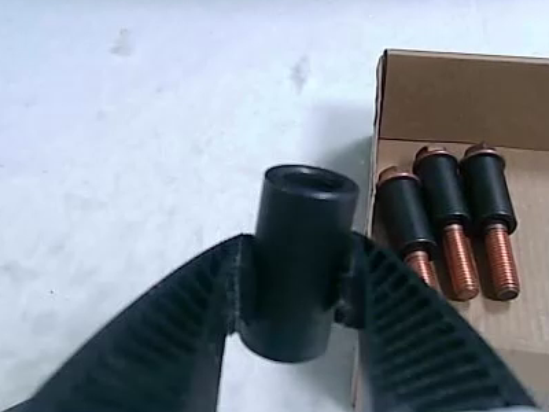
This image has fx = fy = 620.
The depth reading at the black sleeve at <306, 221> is 12.5 cm.
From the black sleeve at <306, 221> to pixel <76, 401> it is 5.4 cm.
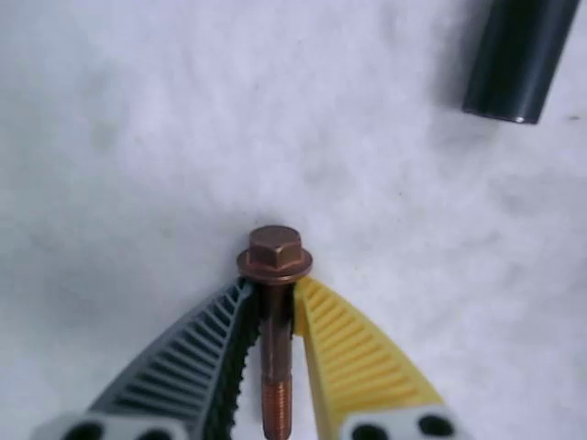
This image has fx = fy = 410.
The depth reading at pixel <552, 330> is 13.1 cm.
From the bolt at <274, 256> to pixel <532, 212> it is 7.6 cm.
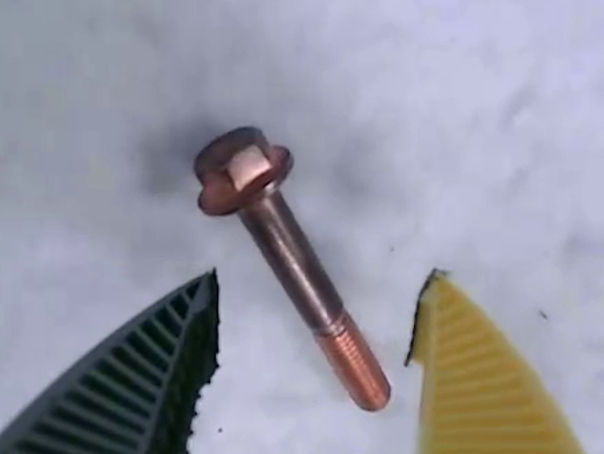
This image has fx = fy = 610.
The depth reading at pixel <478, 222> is 15.3 cm.
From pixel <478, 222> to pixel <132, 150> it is 8.4 cm.
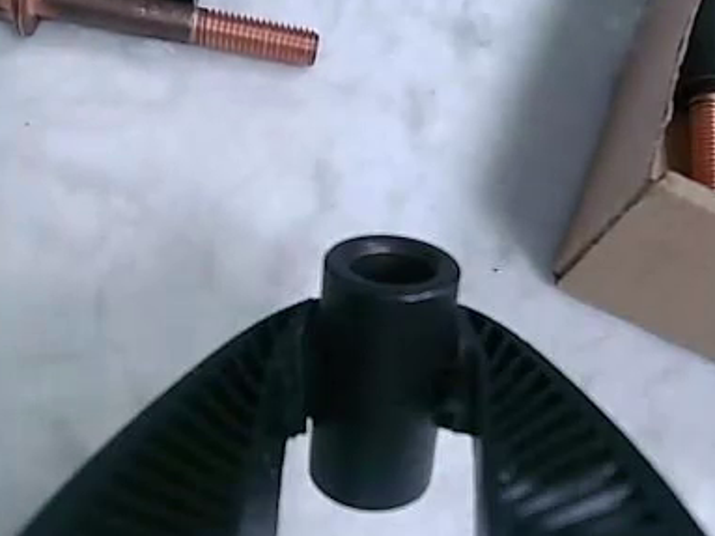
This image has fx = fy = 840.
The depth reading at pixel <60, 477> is 16.2 cm.
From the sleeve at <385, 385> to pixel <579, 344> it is 7.8 cm.
